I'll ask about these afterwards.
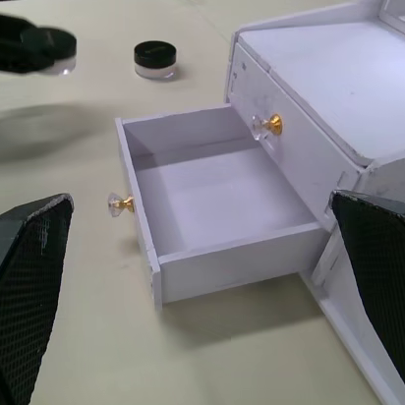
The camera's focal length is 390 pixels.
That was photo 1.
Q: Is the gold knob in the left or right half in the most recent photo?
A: left
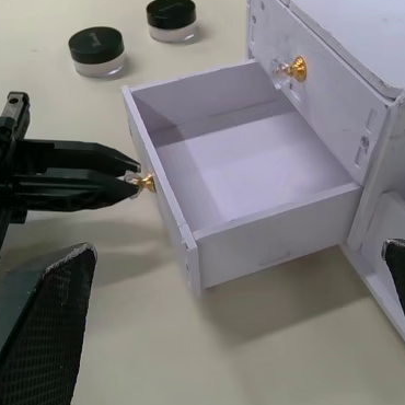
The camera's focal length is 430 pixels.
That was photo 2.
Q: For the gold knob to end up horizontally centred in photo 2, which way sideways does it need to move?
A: left
